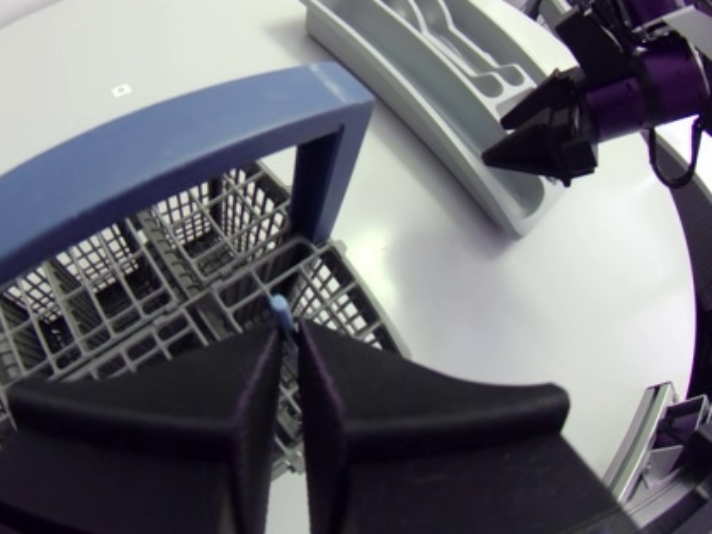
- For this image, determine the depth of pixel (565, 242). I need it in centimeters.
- About 39.2 cm
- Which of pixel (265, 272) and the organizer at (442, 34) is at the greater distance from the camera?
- The organizer at (442, 34)
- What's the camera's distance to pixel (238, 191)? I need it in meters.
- About 0.171 m
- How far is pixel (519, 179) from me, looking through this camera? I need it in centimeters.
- About 38.2 cm
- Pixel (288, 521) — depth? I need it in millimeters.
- About 217 mm
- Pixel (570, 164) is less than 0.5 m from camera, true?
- Yes
